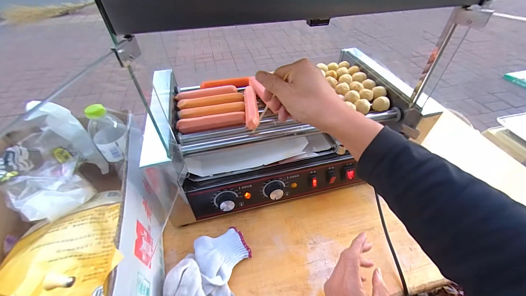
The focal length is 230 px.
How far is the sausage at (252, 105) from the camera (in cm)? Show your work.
Endpoints: (250, 86), (251, 130)
True size ≈ 9.4 cm
Apparent size = sqrt((251 - 250)^2 + (130 - 86)^2) = 44 px
Distance = focal length * true size / apparent size = 230 * 9.4 / 44 = 49.1 cm
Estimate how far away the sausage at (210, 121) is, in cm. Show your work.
Endpoints: (176, 127), (245, 118)
True size ≈ 14.1 cm
Apparent size = sqrt((245 - 176)^2 + (127 - 118)^2) = 70 px
Distance = focal length * true size / apparent size = 230 * 14.1 / 70 = 46.3 cm
